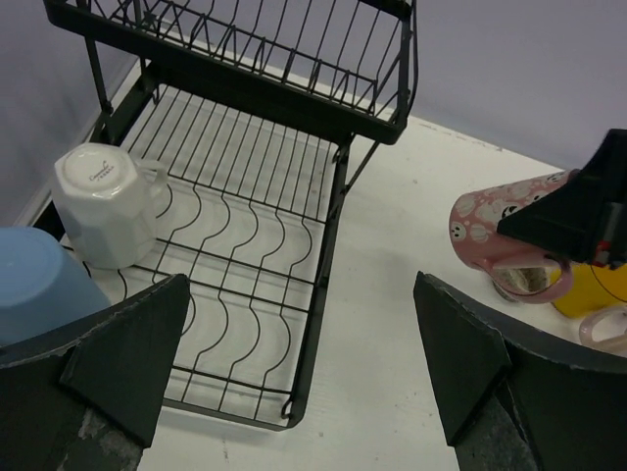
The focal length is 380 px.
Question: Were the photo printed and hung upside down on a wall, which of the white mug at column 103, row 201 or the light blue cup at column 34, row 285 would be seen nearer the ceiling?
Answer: The light blue cup.

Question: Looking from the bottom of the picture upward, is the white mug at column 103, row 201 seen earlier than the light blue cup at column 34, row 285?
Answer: No.

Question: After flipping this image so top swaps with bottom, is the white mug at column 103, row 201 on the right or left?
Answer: Left.

